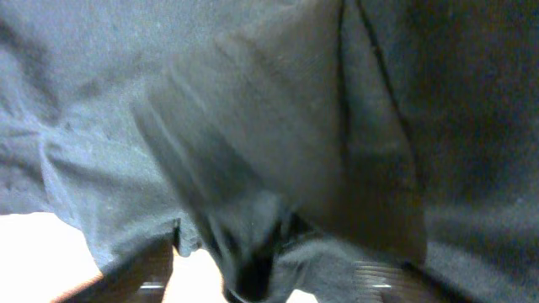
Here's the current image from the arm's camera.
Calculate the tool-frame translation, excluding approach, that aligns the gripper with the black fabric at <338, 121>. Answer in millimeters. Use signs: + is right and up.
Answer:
29, 36
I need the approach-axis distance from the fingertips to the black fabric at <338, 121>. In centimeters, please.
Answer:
3.4
